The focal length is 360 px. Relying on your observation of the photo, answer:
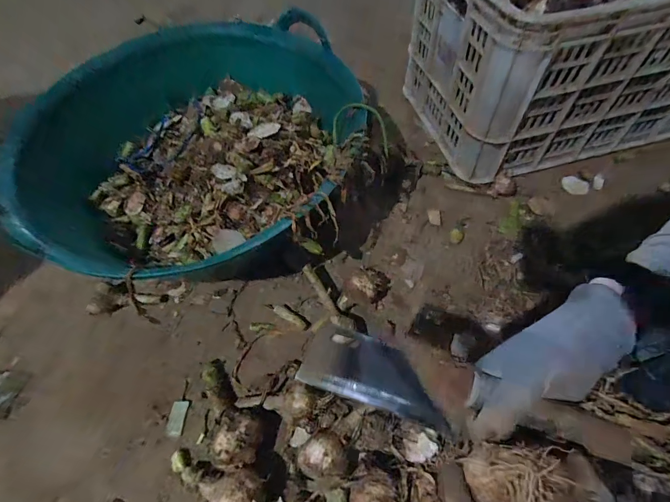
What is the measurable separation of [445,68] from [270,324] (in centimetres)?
52.2

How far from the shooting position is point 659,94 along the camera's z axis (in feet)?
1.880

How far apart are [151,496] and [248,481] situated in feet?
0.489

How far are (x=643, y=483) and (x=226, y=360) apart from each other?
0.505m

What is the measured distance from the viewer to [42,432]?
48.8 cm

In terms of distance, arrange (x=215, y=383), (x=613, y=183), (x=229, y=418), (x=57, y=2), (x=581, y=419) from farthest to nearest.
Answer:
(x=57, y=2), (x=613, y=183), (x=215, y=383), (x=229, y=418), (x=581, y=419)

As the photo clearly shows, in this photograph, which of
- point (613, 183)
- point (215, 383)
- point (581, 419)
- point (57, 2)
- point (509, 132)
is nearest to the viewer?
point (581, 419)

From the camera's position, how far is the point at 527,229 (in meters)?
0.581

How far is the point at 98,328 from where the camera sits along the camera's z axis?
1.837 ft

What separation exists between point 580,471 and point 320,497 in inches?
11.21

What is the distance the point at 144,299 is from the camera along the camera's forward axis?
1.876ft

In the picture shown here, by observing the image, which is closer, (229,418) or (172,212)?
(229,418)

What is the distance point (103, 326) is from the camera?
56.0 cm

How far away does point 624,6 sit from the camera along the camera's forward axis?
41.4cm

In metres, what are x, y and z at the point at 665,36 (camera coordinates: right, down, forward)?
(0.440, -0.286, 0.473)

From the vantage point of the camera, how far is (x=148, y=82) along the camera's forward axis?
702 millimetres

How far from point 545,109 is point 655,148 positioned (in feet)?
0.980

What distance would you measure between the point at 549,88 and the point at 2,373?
0.893 metres

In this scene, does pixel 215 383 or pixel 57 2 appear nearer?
pixel 215 383

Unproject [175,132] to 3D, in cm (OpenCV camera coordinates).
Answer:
(-30.9, -23.0, 69.0)

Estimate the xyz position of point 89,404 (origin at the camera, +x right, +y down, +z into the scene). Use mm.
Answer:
(-349, 219, 506)

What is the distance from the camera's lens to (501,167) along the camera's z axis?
62.6 cm
